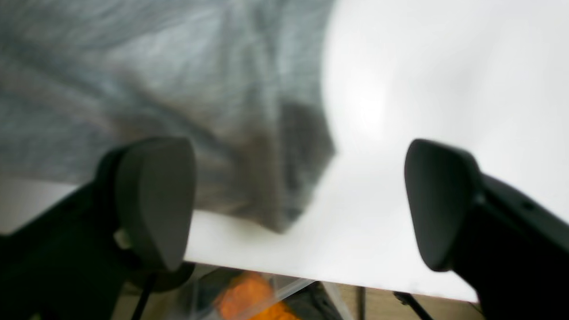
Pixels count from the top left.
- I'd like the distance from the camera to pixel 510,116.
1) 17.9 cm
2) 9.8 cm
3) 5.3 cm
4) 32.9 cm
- 1
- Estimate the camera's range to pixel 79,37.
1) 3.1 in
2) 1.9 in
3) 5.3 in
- 3
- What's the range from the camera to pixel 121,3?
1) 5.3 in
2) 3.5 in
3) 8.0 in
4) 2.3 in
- 1
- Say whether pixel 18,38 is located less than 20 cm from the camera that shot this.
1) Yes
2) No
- 1
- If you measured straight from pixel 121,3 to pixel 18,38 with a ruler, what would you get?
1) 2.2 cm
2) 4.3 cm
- 2
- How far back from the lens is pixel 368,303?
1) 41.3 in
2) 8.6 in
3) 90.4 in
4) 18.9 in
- 1
